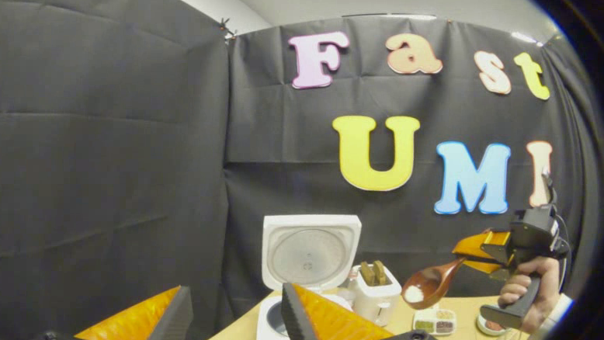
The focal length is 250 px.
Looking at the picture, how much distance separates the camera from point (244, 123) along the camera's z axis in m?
1.235

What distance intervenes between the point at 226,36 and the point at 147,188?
1220 mm

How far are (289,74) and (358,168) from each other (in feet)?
2.069

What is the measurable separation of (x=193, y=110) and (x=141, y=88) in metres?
0.297

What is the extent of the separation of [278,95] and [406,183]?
0.764 m

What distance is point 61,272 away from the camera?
0.399 m

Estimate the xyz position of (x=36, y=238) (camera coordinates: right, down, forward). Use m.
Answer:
(-0.694, 0.209, 0.345)

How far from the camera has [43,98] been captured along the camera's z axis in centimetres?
38.5

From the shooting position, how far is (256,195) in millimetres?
1163

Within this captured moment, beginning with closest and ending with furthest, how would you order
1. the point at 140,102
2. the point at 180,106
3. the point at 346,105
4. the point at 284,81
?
the point at 140,102
the point at 180,106
the point at 346,105
the point at 284,81

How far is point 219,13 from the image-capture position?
2.118 meters

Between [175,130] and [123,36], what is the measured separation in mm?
523

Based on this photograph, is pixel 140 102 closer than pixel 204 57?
Yes

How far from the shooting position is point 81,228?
0.500 m

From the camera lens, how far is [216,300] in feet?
3.379

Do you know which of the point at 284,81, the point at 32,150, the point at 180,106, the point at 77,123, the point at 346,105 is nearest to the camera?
the point at 32,150

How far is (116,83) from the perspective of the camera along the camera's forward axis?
2.115 ft

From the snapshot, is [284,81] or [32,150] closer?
[32,150]

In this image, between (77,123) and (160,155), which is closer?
(77,123)

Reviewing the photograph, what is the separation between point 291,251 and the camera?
0.646 m

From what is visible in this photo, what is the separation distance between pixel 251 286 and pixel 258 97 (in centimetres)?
112.8

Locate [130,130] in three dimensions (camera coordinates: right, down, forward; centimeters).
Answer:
(-58.9, -16.9, 71.0)

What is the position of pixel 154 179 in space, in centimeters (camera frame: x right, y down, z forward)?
(-54.6, 3.7, 80.4)
